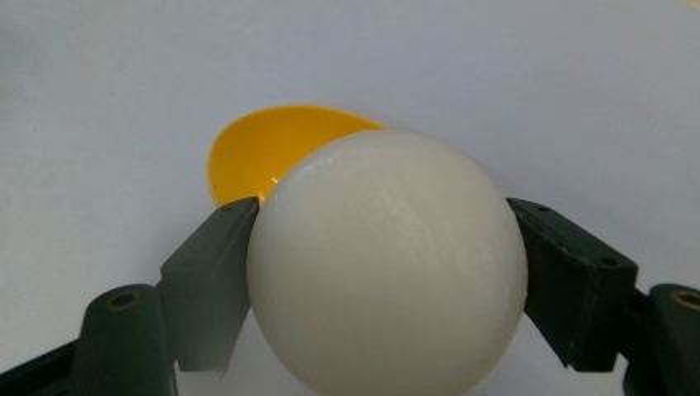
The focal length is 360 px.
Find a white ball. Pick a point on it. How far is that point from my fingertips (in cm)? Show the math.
Where the fingertips would meet: pixel (377, 218), depth ≈ 11.2 cm
White ball: pixel (387, 266), depth ≈ 6.8 cm
Ahead = object depth - fingertip depth = 6.8 - 11.2 = -4.4 cm
Right of the fingertips ≈ -0.2 cm
Down from the fingertips ≈ 0.6 cm
Distance = sqrt(ahead^2 + right^2 + down^2) = sqrt((-4.4)^2 + (-0.2)^2 + 0.6^2) = 4.4 cm
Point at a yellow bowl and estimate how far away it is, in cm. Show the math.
Pixel: (271, 137)
Edges: (210, 186), (333, 109)
Apparent size = sqrt((333 - 210)^2 + (186 - 109)^2) = 145 px
Actual size ≈ 6.5 cm
Distance = focal length * actual size / apparent size = 360 * 6.5 / 145 = 16.1 cm
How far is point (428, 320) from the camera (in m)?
0.07
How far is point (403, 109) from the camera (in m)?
0.22
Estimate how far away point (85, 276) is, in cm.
20.7
